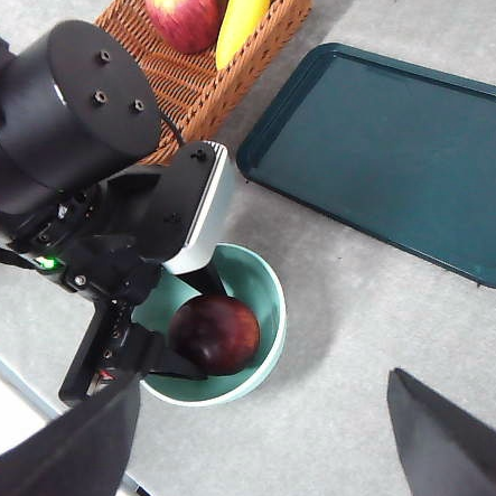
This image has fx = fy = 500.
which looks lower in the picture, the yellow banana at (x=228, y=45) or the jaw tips The jaw tips
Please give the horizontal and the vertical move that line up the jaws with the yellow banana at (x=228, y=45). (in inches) 1.2 to the left; 3.6 up
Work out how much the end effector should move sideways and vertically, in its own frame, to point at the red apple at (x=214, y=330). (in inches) 1.3 to the left; 3.5 down
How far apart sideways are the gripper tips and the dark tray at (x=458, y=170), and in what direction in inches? 6.1 to the right
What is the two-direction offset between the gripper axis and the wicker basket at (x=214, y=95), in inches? 1.6 to the left; 2.0 up
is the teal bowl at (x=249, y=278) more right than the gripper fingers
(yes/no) No
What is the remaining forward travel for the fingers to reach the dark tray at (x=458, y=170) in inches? 11.7
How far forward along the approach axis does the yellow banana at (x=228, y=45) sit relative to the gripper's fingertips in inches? 16.1
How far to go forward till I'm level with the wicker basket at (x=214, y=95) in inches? 13.9
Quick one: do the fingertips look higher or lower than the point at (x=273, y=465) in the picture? Higher
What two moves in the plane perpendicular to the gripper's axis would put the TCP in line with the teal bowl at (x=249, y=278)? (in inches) 0.4 to the left; 2.9 down
